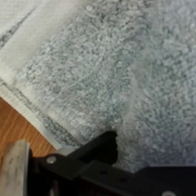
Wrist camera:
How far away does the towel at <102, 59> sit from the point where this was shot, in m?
0.118 meters.
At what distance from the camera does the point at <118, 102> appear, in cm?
12.6 centimeters.
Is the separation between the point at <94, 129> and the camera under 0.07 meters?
No.
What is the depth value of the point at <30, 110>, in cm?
13.3 centimeters.
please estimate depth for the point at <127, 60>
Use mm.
118 millimeters.
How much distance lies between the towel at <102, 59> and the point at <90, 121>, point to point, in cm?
4.0 centimeters.
